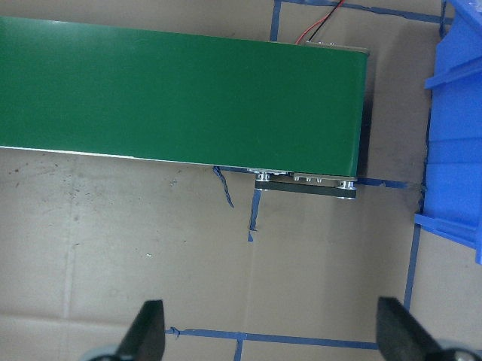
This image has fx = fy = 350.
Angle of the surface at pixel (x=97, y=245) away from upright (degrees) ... 90 deg
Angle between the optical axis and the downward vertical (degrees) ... 4 deg
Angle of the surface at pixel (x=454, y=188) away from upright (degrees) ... 2 deg
